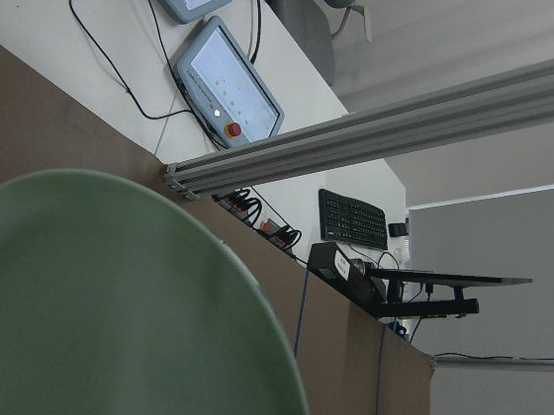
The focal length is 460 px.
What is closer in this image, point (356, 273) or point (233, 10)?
point (233, 10)

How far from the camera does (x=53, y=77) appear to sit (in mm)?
701

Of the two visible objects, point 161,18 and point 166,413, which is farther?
point 161,18

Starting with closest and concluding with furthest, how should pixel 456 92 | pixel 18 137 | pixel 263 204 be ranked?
pixel 456 92
pixel 18 137
pixel 263 204

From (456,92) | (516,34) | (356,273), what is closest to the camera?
(456,92)

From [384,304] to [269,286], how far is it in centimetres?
59.1

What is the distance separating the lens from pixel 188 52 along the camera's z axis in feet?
2.994

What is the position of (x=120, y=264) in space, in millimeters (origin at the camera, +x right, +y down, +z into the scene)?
(-70, 25, 205)

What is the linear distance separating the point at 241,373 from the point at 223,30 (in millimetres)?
945

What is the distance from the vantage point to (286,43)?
1300 millimetres

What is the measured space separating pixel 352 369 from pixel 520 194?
2.288 metres

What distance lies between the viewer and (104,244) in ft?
0.671

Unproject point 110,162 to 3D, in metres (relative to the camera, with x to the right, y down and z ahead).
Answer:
(-0.232, -0.063, 0.638)

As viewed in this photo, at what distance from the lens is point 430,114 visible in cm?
49.0

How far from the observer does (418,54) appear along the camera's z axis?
2584 mm

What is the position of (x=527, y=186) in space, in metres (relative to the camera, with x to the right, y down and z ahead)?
(1.534, -0.130, 2.819)

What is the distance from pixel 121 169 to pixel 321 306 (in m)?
0.579

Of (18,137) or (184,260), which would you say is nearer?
(184,260)

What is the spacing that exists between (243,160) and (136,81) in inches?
13.44

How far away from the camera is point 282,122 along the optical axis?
45.46 inches

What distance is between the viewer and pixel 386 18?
8.391 ft

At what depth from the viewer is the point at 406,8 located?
8.153 feet

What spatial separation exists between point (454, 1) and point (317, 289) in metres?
2.005
